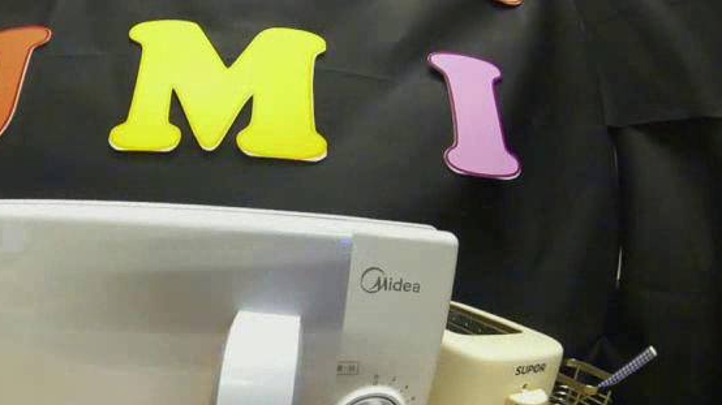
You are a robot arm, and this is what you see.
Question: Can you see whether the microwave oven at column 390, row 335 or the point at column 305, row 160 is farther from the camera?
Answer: point at column 305, row 160

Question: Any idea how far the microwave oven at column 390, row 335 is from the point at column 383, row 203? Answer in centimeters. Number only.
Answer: 46.2

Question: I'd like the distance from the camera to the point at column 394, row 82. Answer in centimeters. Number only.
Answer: 70.3

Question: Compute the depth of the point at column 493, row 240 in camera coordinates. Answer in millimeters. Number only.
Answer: 722

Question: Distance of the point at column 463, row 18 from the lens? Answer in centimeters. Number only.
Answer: 79.8

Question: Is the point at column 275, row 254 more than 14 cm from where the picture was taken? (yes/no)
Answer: no

